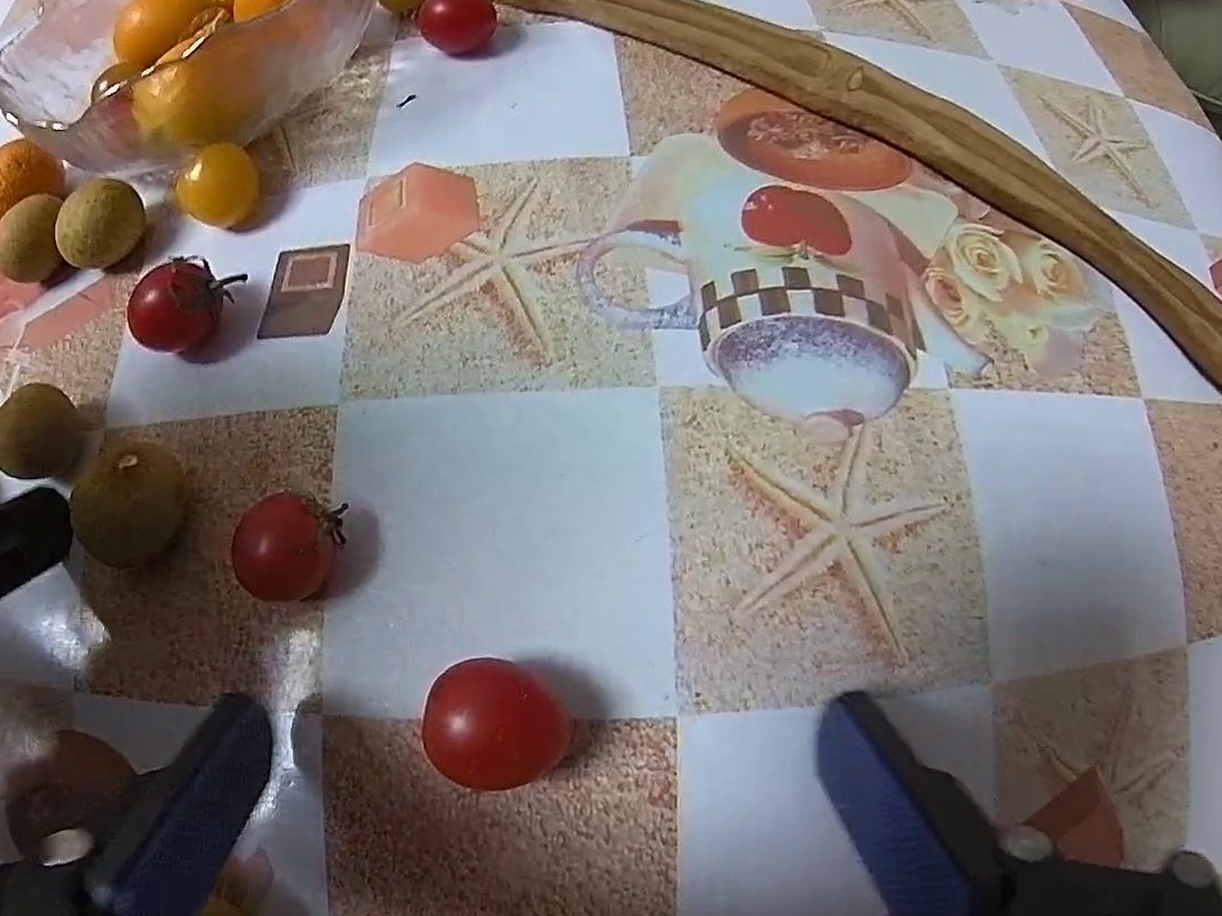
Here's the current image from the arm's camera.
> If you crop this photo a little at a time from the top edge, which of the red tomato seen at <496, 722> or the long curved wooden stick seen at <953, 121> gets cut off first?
The long curved wooden stick
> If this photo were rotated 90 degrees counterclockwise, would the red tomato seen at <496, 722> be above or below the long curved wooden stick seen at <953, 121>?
Below
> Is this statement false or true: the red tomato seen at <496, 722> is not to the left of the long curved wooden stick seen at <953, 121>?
False
